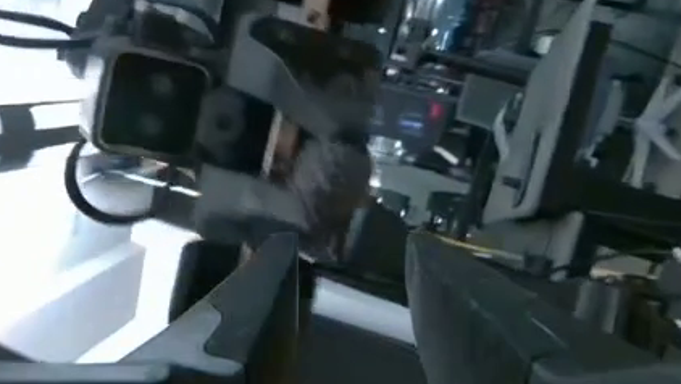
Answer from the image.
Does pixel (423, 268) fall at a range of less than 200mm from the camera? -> yes
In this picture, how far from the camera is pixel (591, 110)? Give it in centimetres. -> 108
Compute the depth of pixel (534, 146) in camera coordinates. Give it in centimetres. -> 116
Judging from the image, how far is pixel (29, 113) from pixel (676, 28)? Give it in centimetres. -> 357
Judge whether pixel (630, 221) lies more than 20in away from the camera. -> yes
